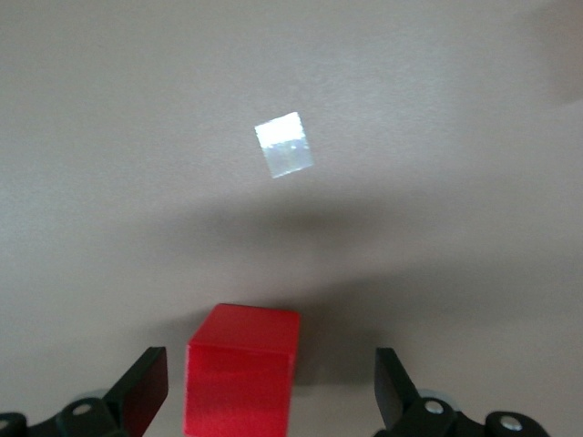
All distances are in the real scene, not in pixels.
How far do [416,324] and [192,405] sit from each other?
0.13 metres

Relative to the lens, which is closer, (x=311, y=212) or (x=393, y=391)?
(x=393, y=391)

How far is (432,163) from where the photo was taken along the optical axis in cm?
18.8

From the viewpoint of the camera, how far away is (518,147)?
0.606ft

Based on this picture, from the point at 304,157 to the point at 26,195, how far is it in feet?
0.52

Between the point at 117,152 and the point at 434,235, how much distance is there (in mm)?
180

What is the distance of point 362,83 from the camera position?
0.18m

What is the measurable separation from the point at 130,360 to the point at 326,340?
0.390 ft

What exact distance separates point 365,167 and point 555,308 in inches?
5.23

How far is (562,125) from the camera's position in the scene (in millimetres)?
182

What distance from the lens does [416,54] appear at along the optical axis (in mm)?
180

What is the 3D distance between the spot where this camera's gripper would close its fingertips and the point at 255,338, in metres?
0.01

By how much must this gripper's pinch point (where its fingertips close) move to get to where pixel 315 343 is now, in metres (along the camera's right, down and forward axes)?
(0.023, 0.008, 0.041)

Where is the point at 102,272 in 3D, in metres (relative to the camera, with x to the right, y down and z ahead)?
(-0.112, 0.029, 0.204)

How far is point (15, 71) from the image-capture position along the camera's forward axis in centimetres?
19.0

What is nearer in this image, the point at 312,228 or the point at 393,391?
the point at 393,391

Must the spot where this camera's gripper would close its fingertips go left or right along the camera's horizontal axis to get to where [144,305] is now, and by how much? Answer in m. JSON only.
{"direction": "left", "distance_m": 0.078}

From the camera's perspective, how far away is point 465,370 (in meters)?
0.20

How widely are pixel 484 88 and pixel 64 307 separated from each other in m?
0.27

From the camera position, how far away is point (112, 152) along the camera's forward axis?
0.636 ft

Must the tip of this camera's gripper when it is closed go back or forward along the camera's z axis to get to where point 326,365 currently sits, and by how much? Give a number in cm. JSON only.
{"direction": "forward", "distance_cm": 4.3}

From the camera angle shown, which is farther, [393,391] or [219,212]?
[219,212]

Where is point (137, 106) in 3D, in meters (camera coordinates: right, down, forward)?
(-0.085, -0.063, 0.190)

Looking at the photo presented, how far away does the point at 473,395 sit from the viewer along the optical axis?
0.675ft

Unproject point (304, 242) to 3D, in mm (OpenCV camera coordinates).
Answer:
(6, 11, 197)
